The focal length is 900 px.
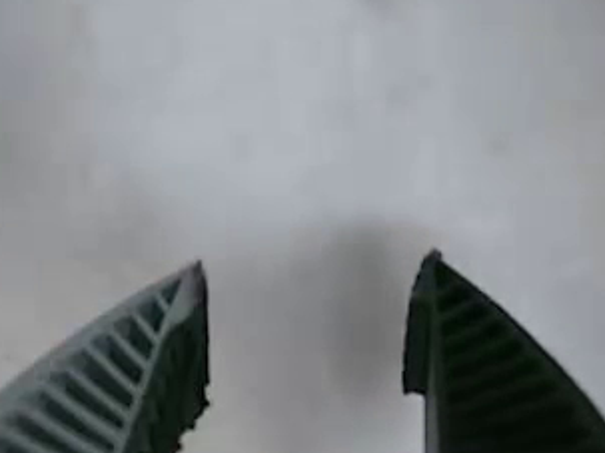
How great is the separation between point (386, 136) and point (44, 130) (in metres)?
0.074

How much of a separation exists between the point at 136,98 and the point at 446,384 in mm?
101

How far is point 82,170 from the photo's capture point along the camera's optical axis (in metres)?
0.189

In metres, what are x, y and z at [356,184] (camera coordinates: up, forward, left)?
(0.008, 0.175, -0.010)

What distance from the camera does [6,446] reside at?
9.8cm

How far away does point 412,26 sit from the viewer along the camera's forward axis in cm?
16.9

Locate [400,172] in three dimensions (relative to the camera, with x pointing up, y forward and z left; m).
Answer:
(0.010, 0.171, -0.018)

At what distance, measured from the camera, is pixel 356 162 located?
0.173m

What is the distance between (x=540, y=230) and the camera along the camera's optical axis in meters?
0.165

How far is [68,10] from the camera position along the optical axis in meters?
0.188

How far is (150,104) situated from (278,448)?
7.3 cm

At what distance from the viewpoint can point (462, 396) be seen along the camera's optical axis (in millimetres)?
108

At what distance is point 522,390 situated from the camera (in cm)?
10.7

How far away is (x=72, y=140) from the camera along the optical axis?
18.9cm

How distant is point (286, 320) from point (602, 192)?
6.3cm

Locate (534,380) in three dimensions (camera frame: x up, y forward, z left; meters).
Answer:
(-0.017, 0.108, -0.027)

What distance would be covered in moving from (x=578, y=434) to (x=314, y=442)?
8.4 centimetres
